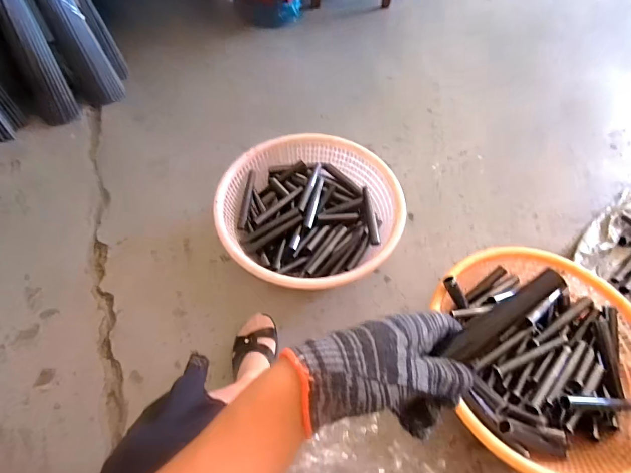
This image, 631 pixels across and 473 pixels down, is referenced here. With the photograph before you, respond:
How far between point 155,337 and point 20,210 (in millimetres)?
516

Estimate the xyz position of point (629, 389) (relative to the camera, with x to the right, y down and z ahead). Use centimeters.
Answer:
(56.7, 27.7, 66.7)

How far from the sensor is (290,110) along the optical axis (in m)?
1.210

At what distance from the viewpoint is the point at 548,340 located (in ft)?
2.272

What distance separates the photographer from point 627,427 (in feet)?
2.113

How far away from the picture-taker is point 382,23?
148.6 cm

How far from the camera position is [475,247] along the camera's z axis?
0.911m

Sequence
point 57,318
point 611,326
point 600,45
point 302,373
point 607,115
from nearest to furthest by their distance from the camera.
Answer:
point 302,373, point 611,326, point 57,318, point 607,115, point 600,45

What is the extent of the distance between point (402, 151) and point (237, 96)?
0.605 meters

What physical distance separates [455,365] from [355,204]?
0.661 meters

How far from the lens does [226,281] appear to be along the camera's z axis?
0.829m

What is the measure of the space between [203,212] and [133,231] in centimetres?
17.1

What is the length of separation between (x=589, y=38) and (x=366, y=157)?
3.792ft

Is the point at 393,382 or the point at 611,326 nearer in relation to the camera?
the point at 393,382

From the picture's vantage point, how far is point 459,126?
1.160 meters

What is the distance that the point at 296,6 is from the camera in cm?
135.5

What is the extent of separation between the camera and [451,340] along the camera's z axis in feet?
0.907

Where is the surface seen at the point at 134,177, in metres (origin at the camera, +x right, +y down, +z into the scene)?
(-0.481, -0.158, 0.983)

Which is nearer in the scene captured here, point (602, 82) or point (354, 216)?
point (354, 216)

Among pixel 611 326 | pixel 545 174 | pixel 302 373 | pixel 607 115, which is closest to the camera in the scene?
pixel 302 373

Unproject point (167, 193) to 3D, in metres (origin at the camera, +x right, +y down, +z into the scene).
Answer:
(-0.383, -0.112, 0.955)

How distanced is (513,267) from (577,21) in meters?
1.199

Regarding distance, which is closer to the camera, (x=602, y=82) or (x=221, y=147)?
(x=221, y=147)
